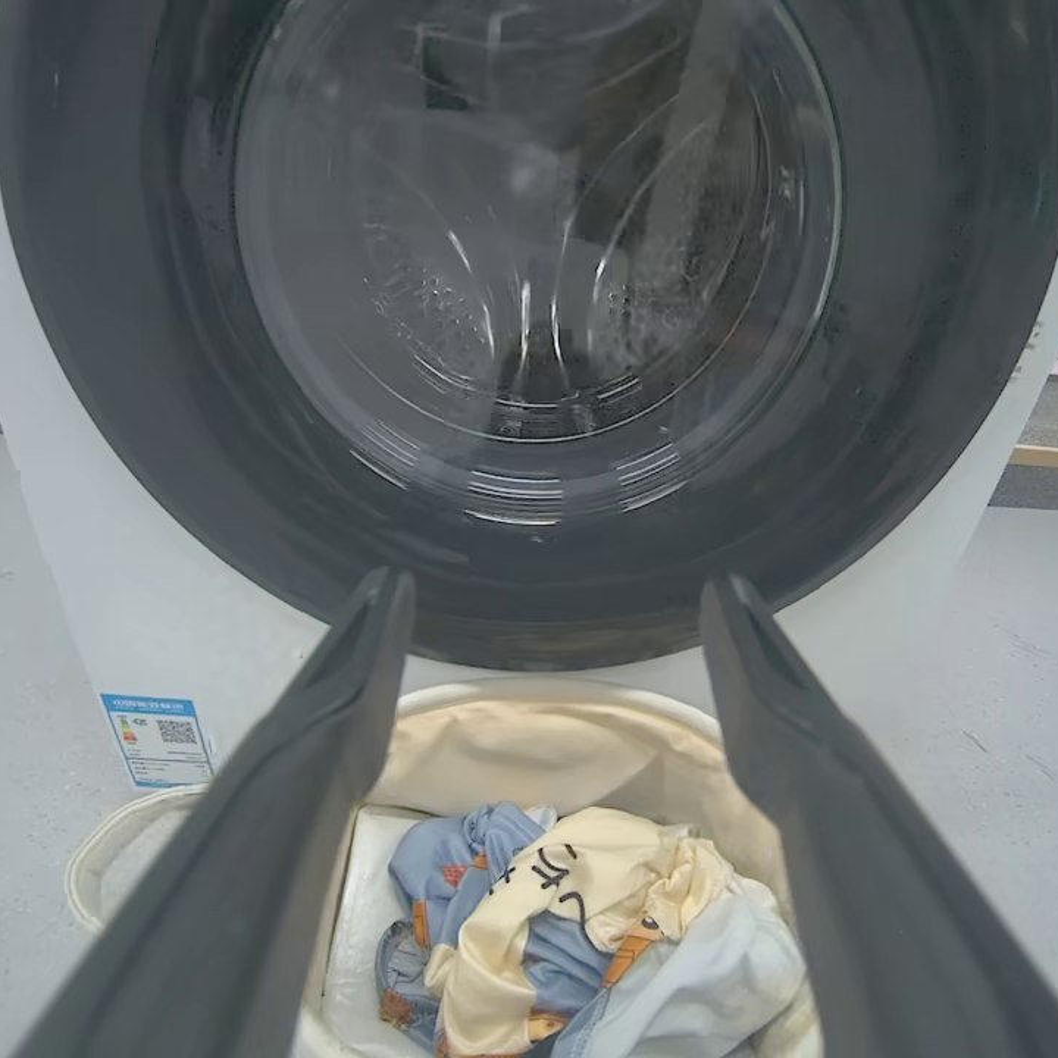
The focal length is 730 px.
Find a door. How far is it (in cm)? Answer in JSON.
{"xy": [85, 369], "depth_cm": 35.1}
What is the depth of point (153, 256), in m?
0.340
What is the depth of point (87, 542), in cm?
44.3
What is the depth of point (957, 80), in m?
0.298
